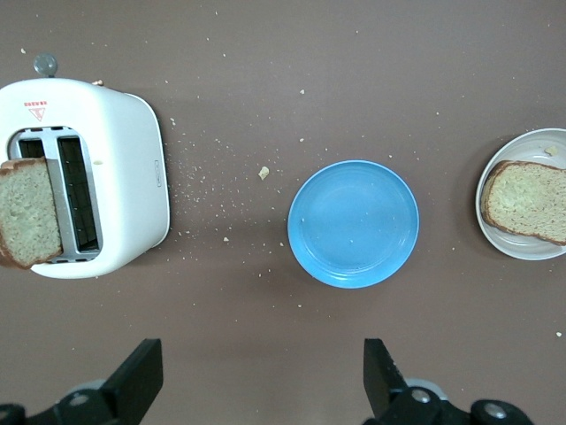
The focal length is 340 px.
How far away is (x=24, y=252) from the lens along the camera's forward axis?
335mm

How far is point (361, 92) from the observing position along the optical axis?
1.641 feet

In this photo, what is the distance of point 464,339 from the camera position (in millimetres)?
575

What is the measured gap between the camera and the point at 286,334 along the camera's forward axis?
1.892 feet

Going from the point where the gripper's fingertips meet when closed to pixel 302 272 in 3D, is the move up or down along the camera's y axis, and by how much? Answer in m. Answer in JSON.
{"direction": "down", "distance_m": 0.028}

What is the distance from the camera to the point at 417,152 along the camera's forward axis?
1.693ft

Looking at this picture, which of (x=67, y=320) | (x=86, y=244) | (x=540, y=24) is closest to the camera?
(x=86, y=244)

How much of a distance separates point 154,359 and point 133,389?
0.063ft

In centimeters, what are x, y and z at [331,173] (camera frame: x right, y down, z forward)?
(6.7, -6.4, 50.8)

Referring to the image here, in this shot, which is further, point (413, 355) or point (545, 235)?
point (413, 355)

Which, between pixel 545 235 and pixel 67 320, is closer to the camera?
pixel 545 235

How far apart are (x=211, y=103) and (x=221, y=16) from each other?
4.71 inches

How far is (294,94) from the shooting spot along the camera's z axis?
1.646 ft

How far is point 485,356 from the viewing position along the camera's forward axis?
1.906 feet

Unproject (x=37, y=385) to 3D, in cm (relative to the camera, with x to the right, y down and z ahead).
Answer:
(-43.8, 29.8, 59.9)

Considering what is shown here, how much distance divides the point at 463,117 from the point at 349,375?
458mm

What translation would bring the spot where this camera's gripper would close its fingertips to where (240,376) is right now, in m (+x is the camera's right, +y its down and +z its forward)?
(-0.068, 0.217, 0.430)

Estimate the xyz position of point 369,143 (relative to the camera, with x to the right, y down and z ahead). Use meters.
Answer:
(0.125, -0.109, 0.514)

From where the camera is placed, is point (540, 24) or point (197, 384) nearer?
point (540, 24)

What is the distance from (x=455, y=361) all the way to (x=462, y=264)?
0.576ft

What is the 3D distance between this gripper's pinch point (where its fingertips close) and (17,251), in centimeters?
29.8

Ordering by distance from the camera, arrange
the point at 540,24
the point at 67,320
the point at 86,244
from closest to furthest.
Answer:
the point at 86,244 < the point at 540,24 < the point at 67,320

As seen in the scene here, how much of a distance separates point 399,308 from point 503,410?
50.0 centimetres

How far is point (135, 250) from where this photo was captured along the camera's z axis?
0.42m

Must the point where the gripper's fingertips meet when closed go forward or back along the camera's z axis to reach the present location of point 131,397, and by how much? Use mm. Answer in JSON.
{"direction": "back", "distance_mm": 44}

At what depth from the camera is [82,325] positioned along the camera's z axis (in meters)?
0.58

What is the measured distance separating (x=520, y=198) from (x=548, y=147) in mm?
88
